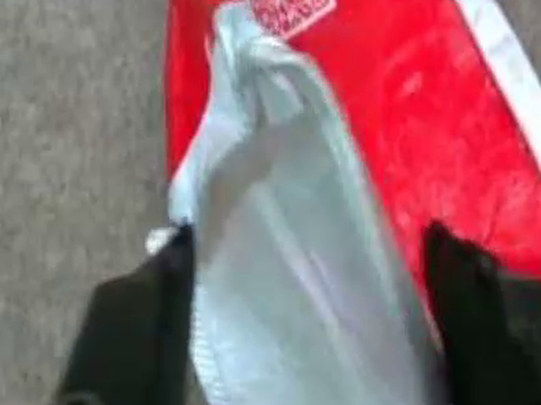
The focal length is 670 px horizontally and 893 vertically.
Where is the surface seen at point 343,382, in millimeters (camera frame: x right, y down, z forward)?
(14, 26, 128)

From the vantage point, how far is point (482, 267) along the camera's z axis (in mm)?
116

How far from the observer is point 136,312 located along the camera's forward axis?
0.104m

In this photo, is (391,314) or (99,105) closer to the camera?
(391,314)

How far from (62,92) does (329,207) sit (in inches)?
3.49

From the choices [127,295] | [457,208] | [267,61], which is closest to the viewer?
[127,295]

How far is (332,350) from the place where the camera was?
0.128 m

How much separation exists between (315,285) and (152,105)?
0.071m

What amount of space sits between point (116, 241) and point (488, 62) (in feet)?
0.319

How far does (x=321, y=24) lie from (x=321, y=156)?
42 mm

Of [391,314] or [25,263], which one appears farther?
[25,263]

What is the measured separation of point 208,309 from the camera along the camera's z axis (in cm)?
14.3

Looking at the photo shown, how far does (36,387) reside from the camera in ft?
0.563

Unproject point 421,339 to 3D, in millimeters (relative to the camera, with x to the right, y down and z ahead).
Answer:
(28, 19, 124)

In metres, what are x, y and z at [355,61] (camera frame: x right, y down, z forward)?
(0.020, -0.024, 0.160)

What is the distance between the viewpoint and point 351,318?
127 millimetres

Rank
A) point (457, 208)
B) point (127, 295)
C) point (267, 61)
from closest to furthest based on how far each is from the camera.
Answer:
point (127, 295) < point (267, 61) < point (457, 208)

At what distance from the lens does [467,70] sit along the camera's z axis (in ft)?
0.519

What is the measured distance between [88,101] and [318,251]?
0.082m

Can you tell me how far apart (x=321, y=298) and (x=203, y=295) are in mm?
28

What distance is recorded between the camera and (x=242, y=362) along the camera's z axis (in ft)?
0.455

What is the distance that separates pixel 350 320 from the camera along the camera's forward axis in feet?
0.417
